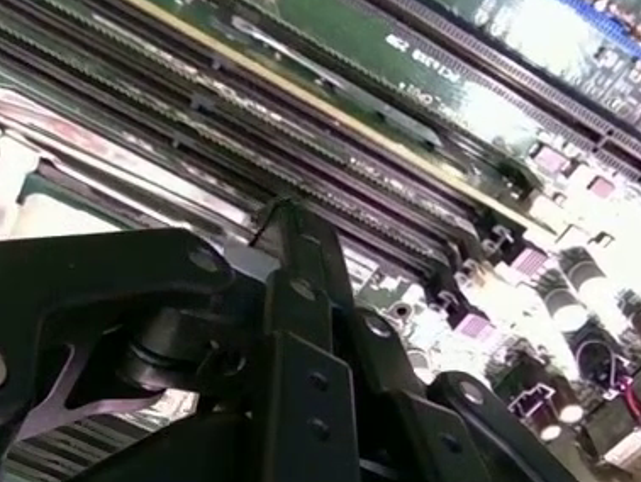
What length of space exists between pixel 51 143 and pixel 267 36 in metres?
0.056

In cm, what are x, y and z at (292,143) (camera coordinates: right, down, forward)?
(-0.7, -2.2, 15.7)

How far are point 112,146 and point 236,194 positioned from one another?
1.23 inches

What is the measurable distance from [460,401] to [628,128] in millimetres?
75

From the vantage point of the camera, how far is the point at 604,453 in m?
0.189

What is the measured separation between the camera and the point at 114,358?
10.8cm

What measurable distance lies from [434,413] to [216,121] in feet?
0.279

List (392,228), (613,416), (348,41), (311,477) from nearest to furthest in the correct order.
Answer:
(311,477) → (348,41) → (392,228) → (613,416)

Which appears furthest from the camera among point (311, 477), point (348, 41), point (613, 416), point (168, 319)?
point (613, 416)

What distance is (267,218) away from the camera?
161 millimetres

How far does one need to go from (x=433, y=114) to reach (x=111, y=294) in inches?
3.58

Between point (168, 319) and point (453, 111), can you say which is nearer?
point (168, 319)

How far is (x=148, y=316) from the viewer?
105mm

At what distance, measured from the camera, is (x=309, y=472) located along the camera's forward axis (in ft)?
0.245

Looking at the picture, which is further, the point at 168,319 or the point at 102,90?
the point at 102,90

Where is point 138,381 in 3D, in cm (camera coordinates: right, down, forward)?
(-3.0, 2.3, 10.8)

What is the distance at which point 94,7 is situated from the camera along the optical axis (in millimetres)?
140

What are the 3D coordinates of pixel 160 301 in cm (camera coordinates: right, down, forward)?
(-2.5, 0.9, 10.3)

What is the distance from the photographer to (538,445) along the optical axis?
118 millimetres

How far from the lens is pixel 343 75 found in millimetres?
151

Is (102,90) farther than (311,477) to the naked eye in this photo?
Yes

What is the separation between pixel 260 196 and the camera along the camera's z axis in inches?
6.47

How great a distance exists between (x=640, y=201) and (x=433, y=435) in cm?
10.3
